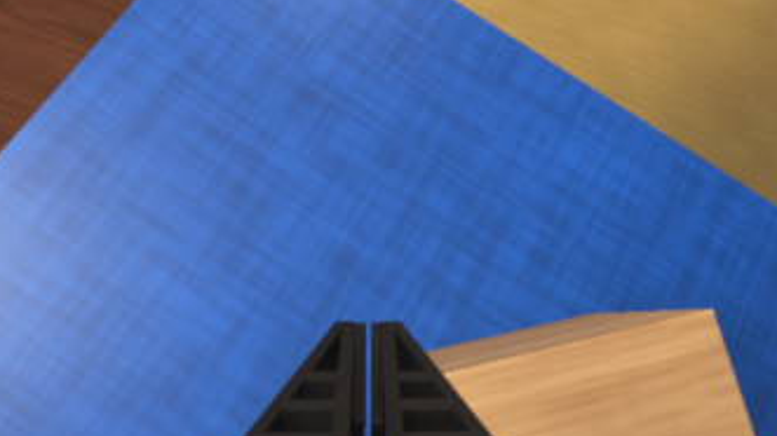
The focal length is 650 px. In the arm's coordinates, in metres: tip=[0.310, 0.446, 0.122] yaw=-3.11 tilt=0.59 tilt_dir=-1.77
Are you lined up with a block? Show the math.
Block: pixel (616, 418)
Spot straight below the gripper: (308, 330)
Gap right in the image ≈ 0.089 m
Gap up in the image ≈ -0.026 m
Image right, in the arm's axes = (cos(yaw), sin(yaw)) = (cos(-3.11), sin(-3.11)) = (-1.000, -0.032)
Image up, in the arm's axes = (-sin(yaw), cos(yaw)) = (0.032, -1.000)
Move = gap right × image right + gap up × image up = 0.089 × (-1.000, -0.032) + (-0.026) × (0.032, -1.000) = (-0.090, 0.023) m
New position = tip + move = (0.310, 0.446) + (-0.090, 0.023) = (0.220, 0.469) m
Length of the move = √((-0.090)² + 0.023²) = 0.093 m
Lined up (within 0.02 m)? 0.093 ≥ 0.02, so no
